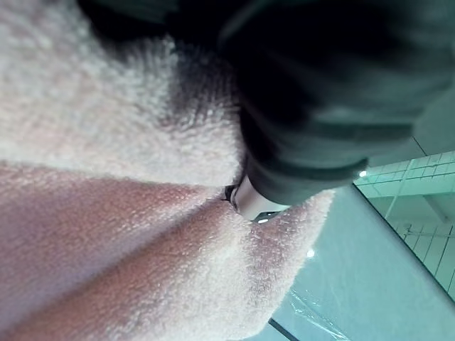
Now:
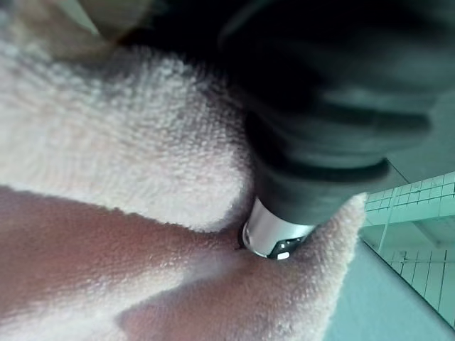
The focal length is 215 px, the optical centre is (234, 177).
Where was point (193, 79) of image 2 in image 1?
moved
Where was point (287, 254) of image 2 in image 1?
moved
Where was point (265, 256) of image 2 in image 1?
moved
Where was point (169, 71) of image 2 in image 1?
moved
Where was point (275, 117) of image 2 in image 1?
on the gripper
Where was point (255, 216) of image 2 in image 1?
moved
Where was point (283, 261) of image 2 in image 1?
moved
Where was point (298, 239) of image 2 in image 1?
moved
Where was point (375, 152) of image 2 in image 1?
on the gripper
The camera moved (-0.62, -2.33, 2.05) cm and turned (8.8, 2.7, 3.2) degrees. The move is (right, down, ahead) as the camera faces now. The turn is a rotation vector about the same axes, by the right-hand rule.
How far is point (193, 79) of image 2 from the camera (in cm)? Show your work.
Same point in image 1: it moved, so can't triangulate
Depth: about 7.4 cm
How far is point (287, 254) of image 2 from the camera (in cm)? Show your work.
Same point in image 1: it moved, so can't triangulate
Depth: about 8.1 cm
